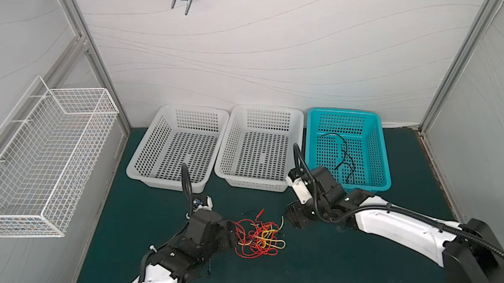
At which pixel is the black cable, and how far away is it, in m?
(346, 155), 1.159 m
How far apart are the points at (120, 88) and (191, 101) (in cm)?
25.2
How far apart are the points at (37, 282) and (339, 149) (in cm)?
99.7
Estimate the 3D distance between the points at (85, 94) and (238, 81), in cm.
49.5
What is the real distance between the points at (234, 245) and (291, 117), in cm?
57.9
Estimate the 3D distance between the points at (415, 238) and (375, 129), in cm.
66.8
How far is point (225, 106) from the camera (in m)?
1.19
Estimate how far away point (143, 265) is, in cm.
56.6
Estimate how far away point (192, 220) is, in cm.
64.2
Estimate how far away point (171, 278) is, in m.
0.56
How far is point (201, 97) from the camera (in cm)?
115.8
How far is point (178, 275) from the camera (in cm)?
56.9
